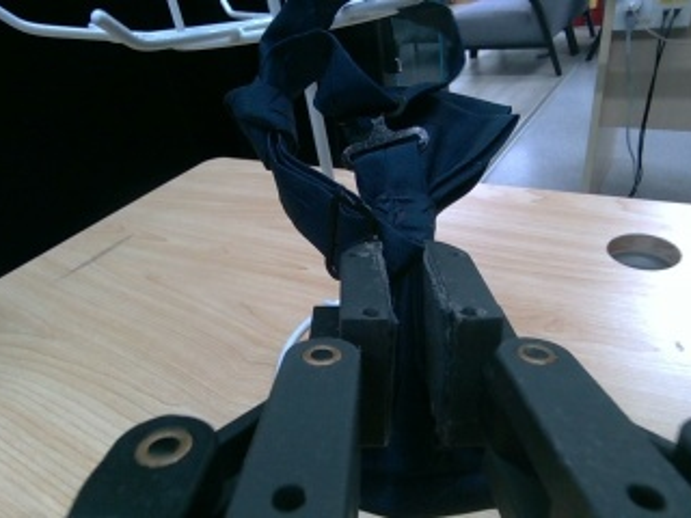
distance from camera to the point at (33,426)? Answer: 30.6 centimetres
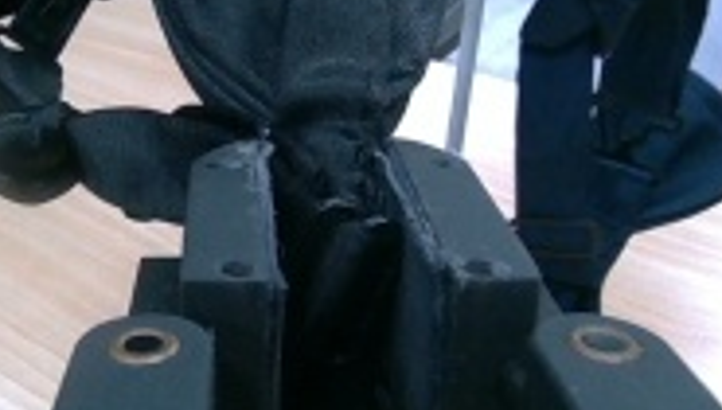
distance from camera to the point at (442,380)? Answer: 7.8 centimetres
